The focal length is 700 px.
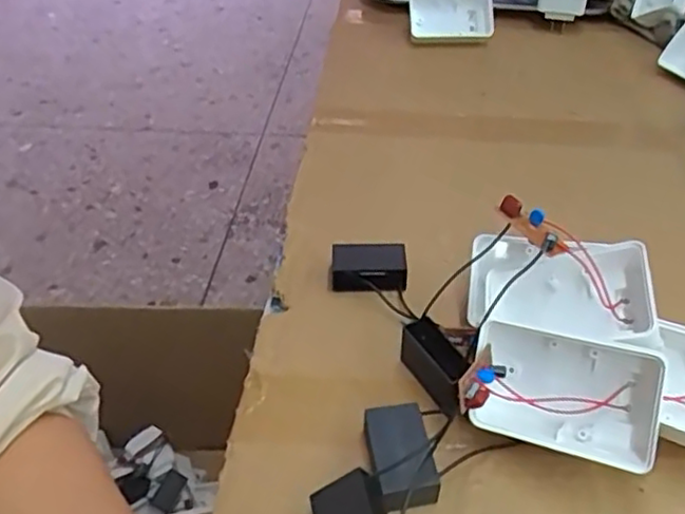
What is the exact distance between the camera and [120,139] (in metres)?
2.02

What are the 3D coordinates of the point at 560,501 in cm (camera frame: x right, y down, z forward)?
(10.6, 11.9, 33.9)

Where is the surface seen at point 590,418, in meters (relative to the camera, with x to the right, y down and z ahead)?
(0.123, 0.080, 0.340)

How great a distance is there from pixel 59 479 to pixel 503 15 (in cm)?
69.1

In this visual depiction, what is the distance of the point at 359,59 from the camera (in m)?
0.74

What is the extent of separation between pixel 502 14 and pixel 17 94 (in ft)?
6.17

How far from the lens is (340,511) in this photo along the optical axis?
1.053ft

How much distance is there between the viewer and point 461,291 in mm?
441

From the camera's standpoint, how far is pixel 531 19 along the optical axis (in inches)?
30.87

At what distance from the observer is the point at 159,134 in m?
2.06

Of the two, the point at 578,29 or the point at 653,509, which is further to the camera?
the point at 578,29

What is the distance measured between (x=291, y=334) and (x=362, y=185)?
0.30 m

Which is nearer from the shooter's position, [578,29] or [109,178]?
[578,29]

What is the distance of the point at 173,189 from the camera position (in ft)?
6.07

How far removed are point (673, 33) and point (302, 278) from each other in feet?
1.74

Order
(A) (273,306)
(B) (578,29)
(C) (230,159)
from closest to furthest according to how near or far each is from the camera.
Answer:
(A) (273,306) → (B) (578,29) → (C) (230,159)

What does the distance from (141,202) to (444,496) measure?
1.57 m

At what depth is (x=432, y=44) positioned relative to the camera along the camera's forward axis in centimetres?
74.8

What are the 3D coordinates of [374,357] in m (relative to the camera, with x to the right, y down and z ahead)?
(0.019, 0.059, 0.414)

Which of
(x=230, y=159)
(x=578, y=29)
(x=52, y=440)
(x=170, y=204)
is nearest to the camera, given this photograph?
(x=52, y=440)

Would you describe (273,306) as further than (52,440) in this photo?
Yes

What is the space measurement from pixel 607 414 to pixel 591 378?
19 mm

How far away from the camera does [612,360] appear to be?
1.090ft
